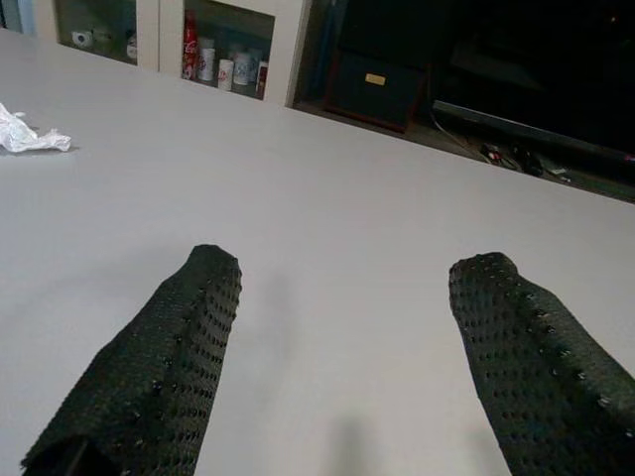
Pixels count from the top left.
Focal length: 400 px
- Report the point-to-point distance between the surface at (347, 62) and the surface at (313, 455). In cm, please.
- ~98.8 cm
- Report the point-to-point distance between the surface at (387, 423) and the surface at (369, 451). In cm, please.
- ~1.8 cm
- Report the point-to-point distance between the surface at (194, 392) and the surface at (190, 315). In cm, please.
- ~1.4 cm
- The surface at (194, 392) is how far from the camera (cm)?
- ~7.0 cm
